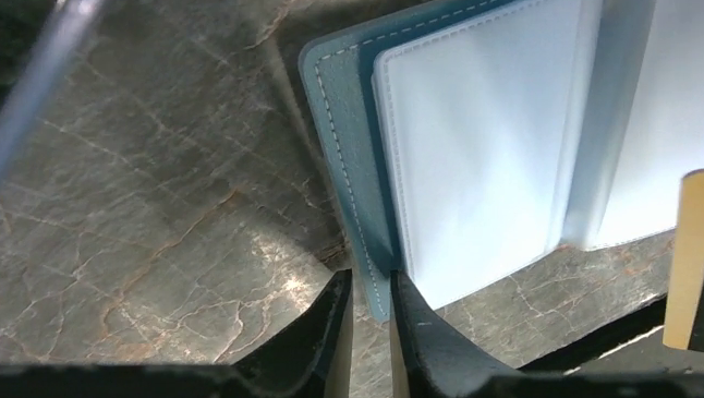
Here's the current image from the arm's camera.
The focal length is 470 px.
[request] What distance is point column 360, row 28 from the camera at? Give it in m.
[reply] 0.104 m
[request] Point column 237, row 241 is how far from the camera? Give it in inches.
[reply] 5.3 in
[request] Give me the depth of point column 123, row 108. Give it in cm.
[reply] 10.3 cm
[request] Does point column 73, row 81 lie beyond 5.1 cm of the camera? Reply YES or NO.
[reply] YES
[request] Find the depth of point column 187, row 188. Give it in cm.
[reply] 11.9 cm
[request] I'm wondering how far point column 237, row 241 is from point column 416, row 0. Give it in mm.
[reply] 78 mm
